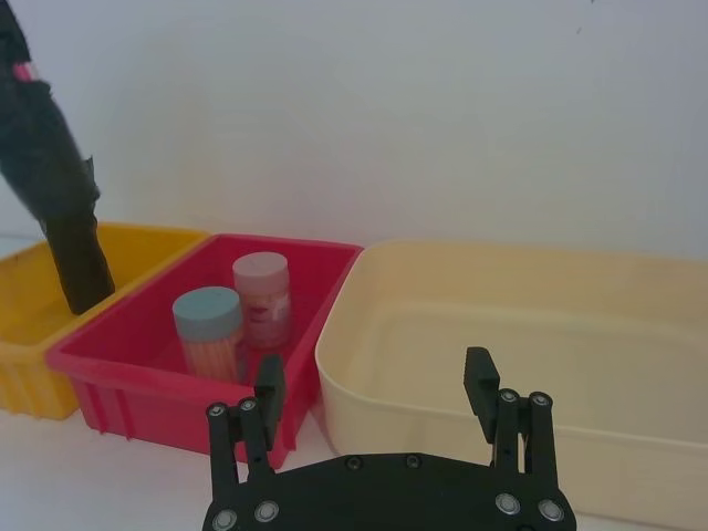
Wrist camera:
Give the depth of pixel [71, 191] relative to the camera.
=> 0.377m
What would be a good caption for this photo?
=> A robot gripper faces a row of colourful plastic tubs, one holding two small jars.
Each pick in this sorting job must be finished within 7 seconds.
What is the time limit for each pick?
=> 7 seconds
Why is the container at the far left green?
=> It isn't green; it's yellow.
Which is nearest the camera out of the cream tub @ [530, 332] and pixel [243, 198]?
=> the cream tub @ [530, 332]
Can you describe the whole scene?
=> Three plastic tubs, yellow, red and cream, stand in a row on a white surface against a pale wall. Two small jars sit in the red tub, while a dark arm-like object reaches into the yellow one. A black two-fingered gripper is visible at the bottom.
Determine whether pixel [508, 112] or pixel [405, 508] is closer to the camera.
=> pixel [405, 508]
